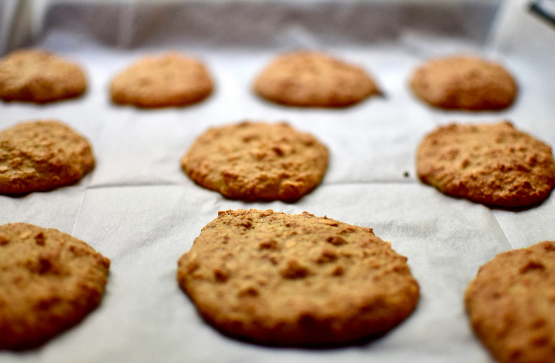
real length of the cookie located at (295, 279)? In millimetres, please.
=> 74
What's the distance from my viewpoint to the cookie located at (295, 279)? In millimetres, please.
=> 191
